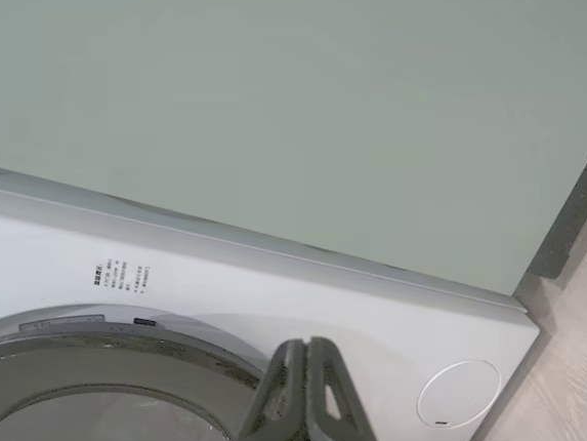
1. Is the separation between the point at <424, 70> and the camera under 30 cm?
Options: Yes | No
No
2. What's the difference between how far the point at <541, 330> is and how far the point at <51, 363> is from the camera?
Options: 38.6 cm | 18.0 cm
18.0 cm
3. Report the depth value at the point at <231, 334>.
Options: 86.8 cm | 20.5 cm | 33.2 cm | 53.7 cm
53.7 cm
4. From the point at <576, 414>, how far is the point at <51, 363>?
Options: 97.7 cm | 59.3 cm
59.3 cm
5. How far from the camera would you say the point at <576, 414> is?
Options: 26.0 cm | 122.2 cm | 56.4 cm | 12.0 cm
56.4 cm
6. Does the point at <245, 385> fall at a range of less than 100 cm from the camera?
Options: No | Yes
Yes
